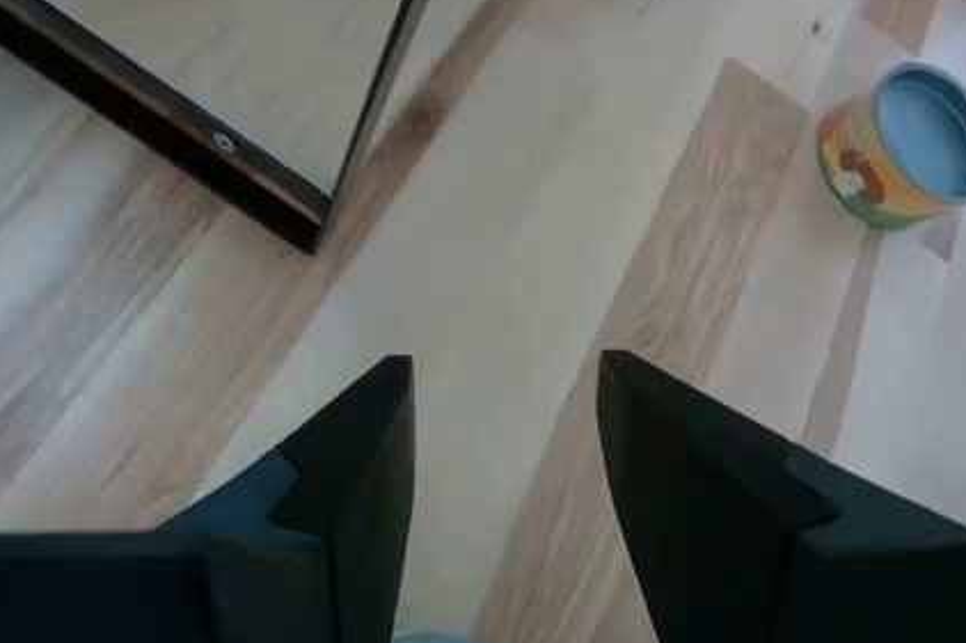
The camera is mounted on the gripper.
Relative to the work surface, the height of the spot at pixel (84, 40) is 4.1 cm.
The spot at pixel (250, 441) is 0.0 cm above the work surface.
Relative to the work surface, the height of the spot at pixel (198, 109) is 4.5 cm.
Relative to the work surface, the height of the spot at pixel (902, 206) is 2.0 cm.
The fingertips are 13.3 cm off the work surface.
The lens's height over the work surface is 23.6 cm.
